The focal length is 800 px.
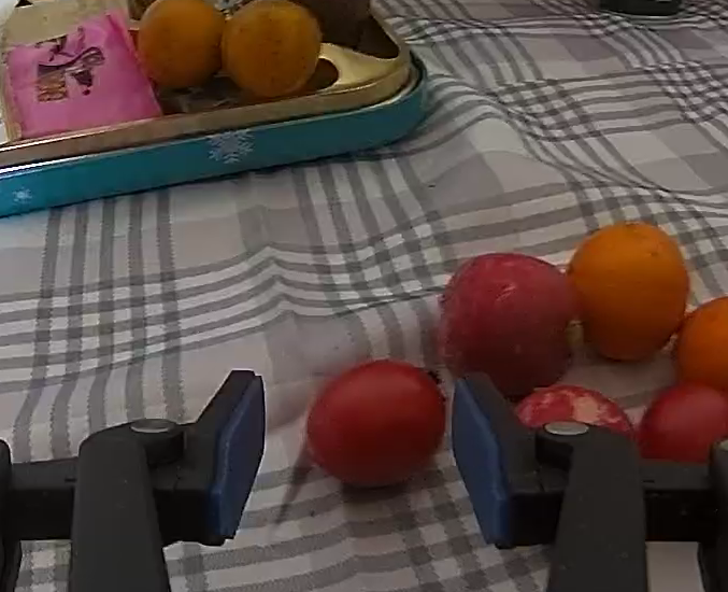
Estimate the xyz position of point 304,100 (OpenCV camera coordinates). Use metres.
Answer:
(-0.022, -0.073, 0.296)

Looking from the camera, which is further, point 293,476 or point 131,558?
point 293,476

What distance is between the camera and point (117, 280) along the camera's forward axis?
0.864ft

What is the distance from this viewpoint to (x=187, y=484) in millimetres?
101

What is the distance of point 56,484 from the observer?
9.3 cm

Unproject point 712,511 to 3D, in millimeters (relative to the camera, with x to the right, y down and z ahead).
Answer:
(43, 28, 90)

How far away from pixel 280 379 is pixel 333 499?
37mm

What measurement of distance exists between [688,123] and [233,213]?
0.708 feet

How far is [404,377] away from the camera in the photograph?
19.8 cm

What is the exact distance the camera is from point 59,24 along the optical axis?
1.027 feet

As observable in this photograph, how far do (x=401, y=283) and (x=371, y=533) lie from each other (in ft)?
0.313

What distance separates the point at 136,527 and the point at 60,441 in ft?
0.435

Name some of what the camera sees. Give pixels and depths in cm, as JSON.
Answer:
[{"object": "bigger red fruit", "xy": [507, 322], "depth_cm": 21.0}, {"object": "small red tomato", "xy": [375, 421], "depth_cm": 19.2}]

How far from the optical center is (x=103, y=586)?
69 millimetres

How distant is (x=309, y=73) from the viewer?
0.297m

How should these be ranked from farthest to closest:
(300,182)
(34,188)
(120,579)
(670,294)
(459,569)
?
(300,182), (34,188), (670,294), (459,569), (120,579)

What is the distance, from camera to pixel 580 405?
18.3 cm

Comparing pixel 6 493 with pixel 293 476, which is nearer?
pixel 6 493
